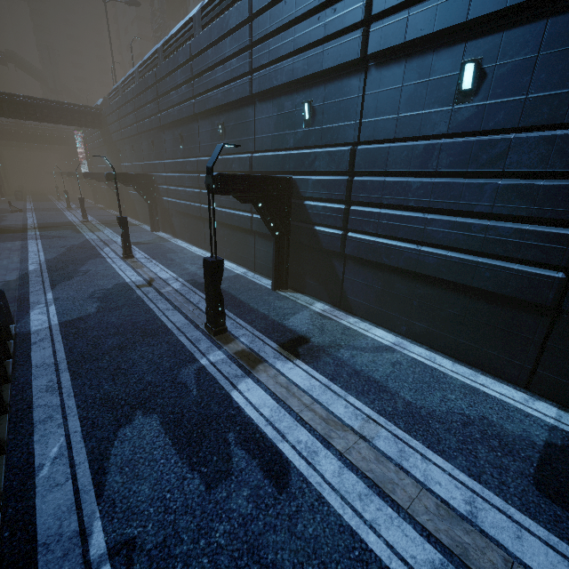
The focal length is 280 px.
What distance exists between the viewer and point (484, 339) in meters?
7.68

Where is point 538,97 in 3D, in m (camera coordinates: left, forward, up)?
(-5.36, 6.01, 3.95)

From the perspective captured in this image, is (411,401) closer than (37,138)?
Yes

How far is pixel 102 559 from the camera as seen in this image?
373 cm

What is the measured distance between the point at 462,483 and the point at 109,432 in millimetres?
6539

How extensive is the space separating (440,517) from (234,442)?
11.7ft

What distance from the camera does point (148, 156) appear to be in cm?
2514

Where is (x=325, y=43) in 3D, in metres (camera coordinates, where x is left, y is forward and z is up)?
(-1.37, 9.46, 8.03)

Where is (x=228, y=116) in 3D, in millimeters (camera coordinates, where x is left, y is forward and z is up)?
(2872, 14703, 8707)

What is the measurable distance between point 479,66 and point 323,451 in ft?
30.1

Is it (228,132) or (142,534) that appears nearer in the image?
(142,534)

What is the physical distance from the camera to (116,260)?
55.4ft

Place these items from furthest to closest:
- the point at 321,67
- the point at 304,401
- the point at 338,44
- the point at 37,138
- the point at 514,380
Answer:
the point at 37,138 → the point at 321,67 → the point at 338,44 → the point at 514,380 → the point at 304,401

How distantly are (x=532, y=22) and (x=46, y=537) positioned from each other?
12.4m

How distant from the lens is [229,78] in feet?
44.9

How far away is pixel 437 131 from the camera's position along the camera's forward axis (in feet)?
24.8

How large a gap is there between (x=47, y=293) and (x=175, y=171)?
12.6 meters

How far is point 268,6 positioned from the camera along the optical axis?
435 inches

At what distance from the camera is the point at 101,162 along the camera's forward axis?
134 ft

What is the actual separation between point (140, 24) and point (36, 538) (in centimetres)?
8086

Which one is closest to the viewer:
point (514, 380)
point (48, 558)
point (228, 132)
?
point (48, 558)

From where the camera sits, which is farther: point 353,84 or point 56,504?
point 353,84

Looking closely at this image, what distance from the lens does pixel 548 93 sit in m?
5.89
